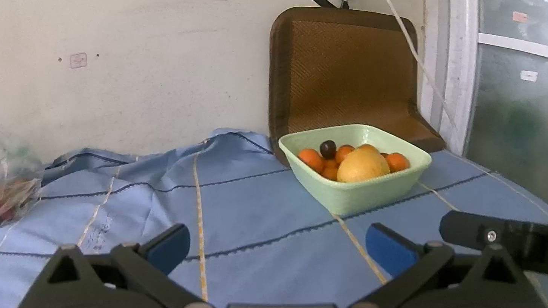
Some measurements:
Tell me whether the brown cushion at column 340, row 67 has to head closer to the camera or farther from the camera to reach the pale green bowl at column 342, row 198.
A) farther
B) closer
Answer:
B
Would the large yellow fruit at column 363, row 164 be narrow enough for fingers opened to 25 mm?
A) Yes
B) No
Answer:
B
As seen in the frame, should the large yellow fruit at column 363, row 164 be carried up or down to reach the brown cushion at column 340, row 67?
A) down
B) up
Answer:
B
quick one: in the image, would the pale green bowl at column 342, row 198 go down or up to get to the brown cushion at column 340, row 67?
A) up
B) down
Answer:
A
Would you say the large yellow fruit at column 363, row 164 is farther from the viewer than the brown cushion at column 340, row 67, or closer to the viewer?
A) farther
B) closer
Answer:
B
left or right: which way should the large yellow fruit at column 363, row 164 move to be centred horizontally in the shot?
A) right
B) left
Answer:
B
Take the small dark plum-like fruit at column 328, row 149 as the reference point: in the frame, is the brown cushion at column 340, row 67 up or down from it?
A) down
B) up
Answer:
B
